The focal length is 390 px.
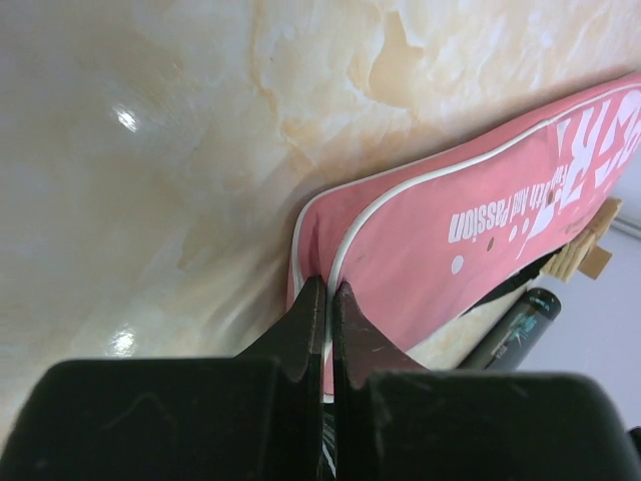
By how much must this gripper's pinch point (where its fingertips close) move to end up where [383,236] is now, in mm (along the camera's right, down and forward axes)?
(23, -21, 16)

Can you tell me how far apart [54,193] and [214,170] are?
4.2cm

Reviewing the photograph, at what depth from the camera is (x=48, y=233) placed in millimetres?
95

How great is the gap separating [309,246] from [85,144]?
3.21 inches

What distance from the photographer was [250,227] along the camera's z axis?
0.467 ft

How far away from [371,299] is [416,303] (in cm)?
4.4

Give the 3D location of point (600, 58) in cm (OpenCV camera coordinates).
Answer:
(23.9, -15.9, 33.6)

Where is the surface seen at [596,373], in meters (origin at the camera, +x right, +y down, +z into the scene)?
(0.543, 0.265, 0.776)

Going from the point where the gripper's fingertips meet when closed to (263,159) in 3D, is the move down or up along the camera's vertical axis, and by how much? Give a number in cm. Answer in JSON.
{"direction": "up", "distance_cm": 4.6}

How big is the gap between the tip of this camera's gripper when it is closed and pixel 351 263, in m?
0.014

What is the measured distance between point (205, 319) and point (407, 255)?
3.71 inches

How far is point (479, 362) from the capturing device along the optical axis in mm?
618

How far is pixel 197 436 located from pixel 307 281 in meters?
0.111

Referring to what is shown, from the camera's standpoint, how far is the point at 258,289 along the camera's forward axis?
6.44 inches

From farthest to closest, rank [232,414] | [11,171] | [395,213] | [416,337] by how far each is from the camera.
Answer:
[416,337]
[395,213]
[11,171]
[232,414]

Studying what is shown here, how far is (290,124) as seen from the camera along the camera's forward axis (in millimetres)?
131

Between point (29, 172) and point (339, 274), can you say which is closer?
point (29, 172)

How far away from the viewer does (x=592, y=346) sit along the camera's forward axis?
0.797 metres

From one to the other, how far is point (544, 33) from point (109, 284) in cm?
26.8

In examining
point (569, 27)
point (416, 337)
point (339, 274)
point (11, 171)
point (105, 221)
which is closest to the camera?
point (11, 171)

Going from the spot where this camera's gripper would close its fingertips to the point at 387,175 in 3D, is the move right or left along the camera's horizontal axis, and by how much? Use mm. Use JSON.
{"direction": "right", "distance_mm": 26}

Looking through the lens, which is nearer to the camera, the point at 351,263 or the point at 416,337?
the point at 351,263

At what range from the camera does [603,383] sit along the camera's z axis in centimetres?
76.5

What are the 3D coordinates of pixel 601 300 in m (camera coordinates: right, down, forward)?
(0.590, 0.126, 0.827)

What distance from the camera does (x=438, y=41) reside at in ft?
0.539

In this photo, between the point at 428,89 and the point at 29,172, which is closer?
the point at 29,172

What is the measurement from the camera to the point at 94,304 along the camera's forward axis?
0.113 metres
